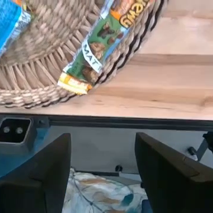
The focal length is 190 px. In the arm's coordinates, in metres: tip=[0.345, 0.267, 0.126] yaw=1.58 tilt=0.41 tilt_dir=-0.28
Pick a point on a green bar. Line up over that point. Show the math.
Green bar: at (103, 43)
Going straight down, the gripper lands at: (109, 50)
Gap right in the image ≈ -0.007 m
Gap up in the image ≈ 0.008 m
Image right, in the arm's axes = (cos(yaw), sin(yaw)) = (cos(1.58), sin(1.58)) = (-0.009, 1.000)
Image up, in the arm's axes = (-sin(yaw), cos(yaw)) = (-1.000, -0.009)
Move = gap right × image right + gap up × image up = -0.007 × (-0.009, 1.000) + 0.008 × (-1.000, -0.009) = (-0.008, -0.007) m
Goal = tip + move = (0.345, 0.267) + (-0.008, -0.007) = (0.337, 0.260) m
Distance to move = √((-0.008)² + (-0.007)²) = 0.011 m
Lined up before moving (within 0.02 m)? 0.011 < 0.02, so yes
